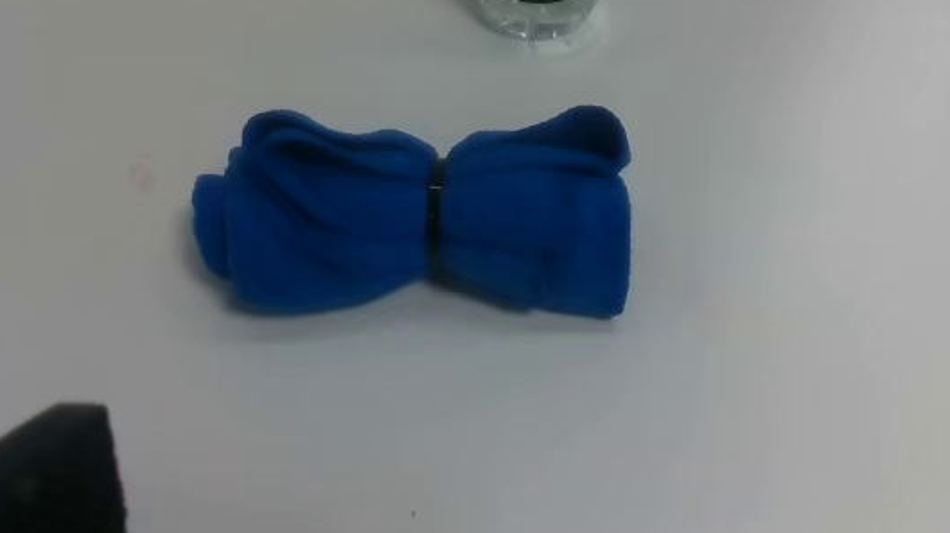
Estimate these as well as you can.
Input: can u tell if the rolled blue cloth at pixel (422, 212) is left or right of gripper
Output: left
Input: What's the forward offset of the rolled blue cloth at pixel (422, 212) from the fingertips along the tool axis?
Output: around 0.268m
